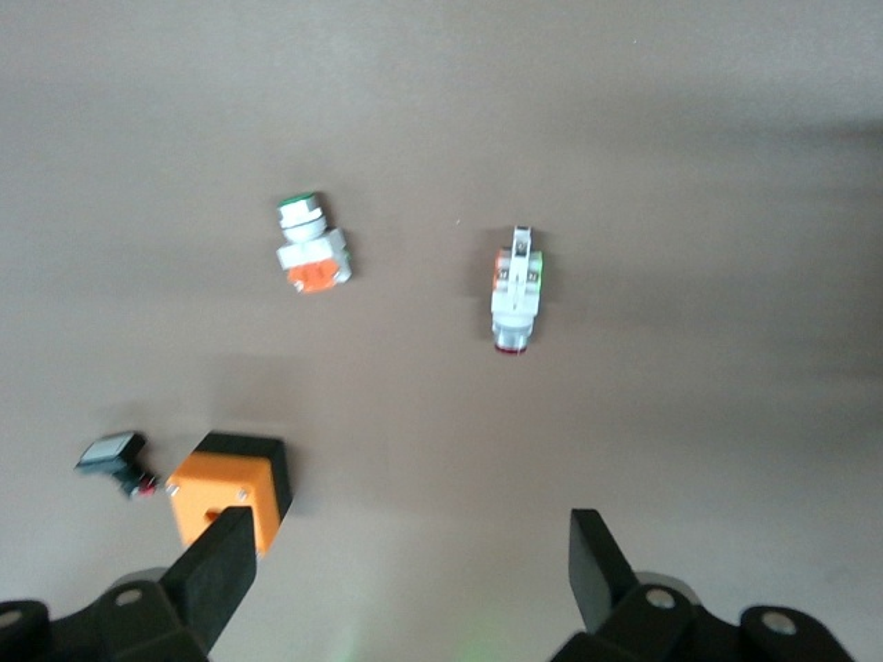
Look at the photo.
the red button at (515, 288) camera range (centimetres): 34
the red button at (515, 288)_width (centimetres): 3
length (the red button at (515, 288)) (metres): 0.09
